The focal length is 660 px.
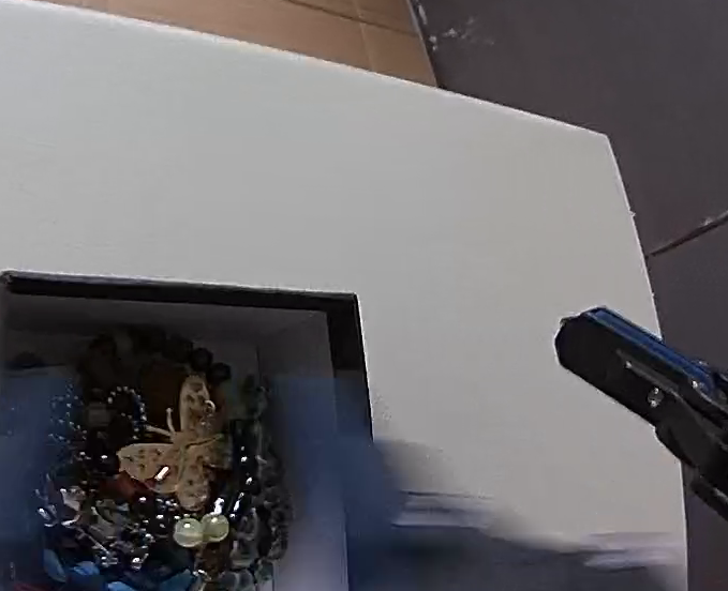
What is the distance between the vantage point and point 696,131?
0.709 m

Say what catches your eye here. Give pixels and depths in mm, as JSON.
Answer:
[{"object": "black jewelry box", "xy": [183, 505], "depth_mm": 176}]

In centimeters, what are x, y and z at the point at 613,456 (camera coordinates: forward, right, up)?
(35.0, 14.6, -9.2)

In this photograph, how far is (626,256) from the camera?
16.04 inches

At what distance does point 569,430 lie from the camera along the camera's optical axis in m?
0.333

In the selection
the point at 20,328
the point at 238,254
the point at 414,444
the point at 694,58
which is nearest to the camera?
the point at 20,328

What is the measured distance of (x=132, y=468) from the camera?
0.560ft

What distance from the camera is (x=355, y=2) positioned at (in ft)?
3.335

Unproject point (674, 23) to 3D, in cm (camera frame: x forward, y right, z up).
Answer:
(71.6, 41.2, 31.2)

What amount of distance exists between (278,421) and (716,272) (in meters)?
0.663

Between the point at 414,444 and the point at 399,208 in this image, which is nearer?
the point at 414,444

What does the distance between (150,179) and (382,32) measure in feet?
2.933

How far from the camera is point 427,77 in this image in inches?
41.56

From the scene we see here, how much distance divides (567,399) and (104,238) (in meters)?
0.246

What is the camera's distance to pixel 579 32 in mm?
835

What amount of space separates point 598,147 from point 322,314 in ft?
1.011

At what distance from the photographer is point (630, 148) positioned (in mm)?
788

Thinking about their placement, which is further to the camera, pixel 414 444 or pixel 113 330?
pixel 414 444
